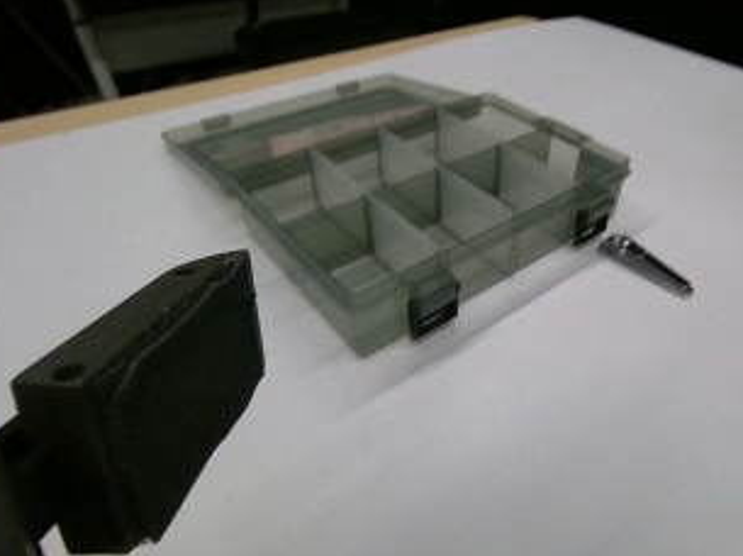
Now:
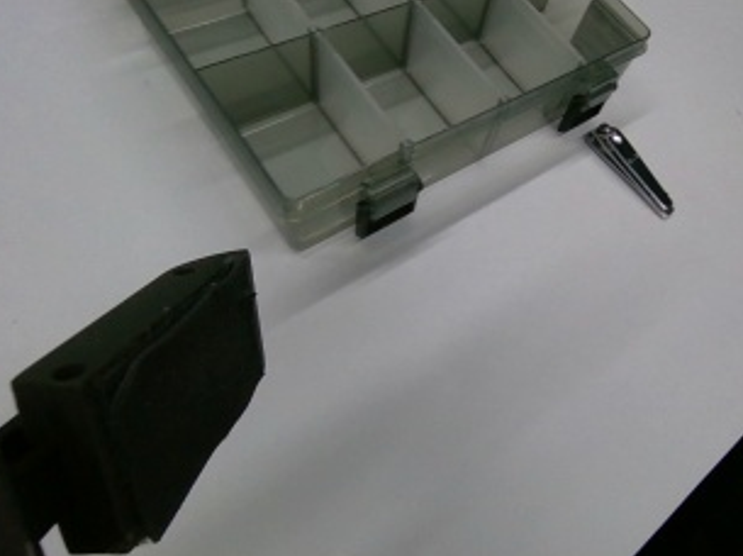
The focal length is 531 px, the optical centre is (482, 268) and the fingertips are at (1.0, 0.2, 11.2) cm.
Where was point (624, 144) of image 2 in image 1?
[632, 245]
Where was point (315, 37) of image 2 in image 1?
[367, 199]
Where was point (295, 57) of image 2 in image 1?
[354, 222]
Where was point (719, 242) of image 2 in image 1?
out of view
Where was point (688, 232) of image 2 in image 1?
[712, 306]
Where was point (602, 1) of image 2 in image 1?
[588, 149]
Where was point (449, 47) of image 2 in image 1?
[469, 191]
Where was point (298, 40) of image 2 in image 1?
[355, 203]
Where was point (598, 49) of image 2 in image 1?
[588, 176]
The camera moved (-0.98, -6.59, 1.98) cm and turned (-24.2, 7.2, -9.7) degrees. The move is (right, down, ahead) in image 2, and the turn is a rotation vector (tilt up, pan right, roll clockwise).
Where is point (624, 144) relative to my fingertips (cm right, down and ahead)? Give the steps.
In image 1: (632, 245)
Lens distortion: small
With the camera's turn undone = (632, 245) rotated by (24.2, -7.2, 9.7) degrees = (595, 30)
Shift in y = 30 - 144 = -114 px
Pixels from centre = 30 - 268 = -238 px
Depth = (focal length * move down - pixels from centre * move ahead) / shift = (531 * (-6.59) - (-238) * 1.98) / (-114) = (-3499.29 - (-471.24)) / (-114) = -3028.05 / (-114) = 26.6 cm
Right of the camera = (x - centre x) * depth / focal length = (624 - 482) * 26.6 / 531 = 7.1 cm
Down from the camera = (y - centre y) * depth / focal length = (144 - 268) * 26.6 / 531 = -6.2 cm
From the fingertips = (right, down, depth) - fingertips = (7.1, -6.2, 26.6) - (1.0, 0.2, 11.2) = (6.1, -6.4, 15.4) cm
Between the fingers? no
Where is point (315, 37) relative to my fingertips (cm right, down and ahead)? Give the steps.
In image 1: (367, 199)
Lens distortion: small
With the camera's turn undone = (367, 199) rotated by (24.2, -7.2, 9.7) degrees = (305, -97)
Shift in y = -97 - 37 = -134 px
Pixels from centre = -97 - 268 = -365 px
Depth = (focal length * move down - pixels from centre * move ahead) / shift = (531 * (-6.59) - (-365) * 1.98) / (-134) = (-3499.29 - (-722.7)) / (-134) = -2776.59 / (-134) = 20.7 cm
Right of the camera = (x - centre x) * depth / focal length = (315 - 482) * 20.7 / 531 = -6.5 cm
Down from the camera = (y - centre y) * depth / focal length = (37 - 268) * 20.7 / 531 = -9.0 cm
From the fingertips = (right, down, depth) - fingertips = (-6.5, -9.0, 20.7) - (1.0, 0.2, 11.2) = (-7.5, -9.2, 9.5) cm
Between the fingers? no
